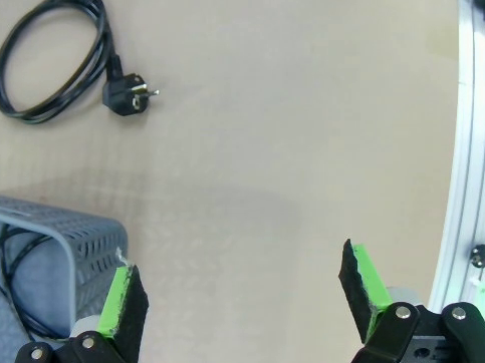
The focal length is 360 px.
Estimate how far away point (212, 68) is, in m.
0.334
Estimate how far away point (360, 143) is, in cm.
33.0
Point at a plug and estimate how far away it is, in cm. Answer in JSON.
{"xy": [125, 95], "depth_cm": 30.8}
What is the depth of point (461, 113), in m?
0.465
